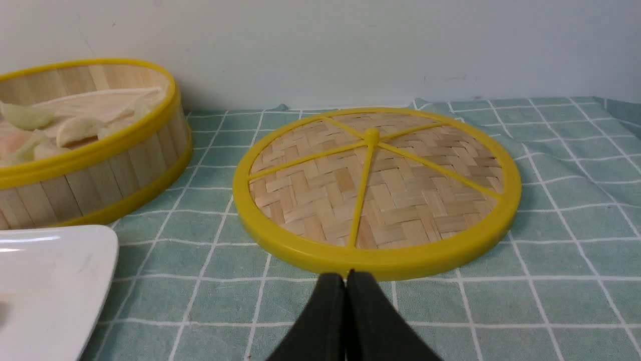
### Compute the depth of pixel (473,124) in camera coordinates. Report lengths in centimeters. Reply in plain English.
Pixel (473,124) sits 51.0 cm from the camera.

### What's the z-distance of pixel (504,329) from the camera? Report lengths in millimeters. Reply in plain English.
The distance between the lens and pixel (504,329) is 282 mm.

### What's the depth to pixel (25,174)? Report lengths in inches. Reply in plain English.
Pixel (25,174) has a depth from the camera of 13.7 in.

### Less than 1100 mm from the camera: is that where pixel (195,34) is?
yes

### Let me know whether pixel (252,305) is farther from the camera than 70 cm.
no

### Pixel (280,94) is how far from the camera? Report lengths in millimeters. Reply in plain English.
Looking through the camera, pixel (280,94) is about 568 mm away.

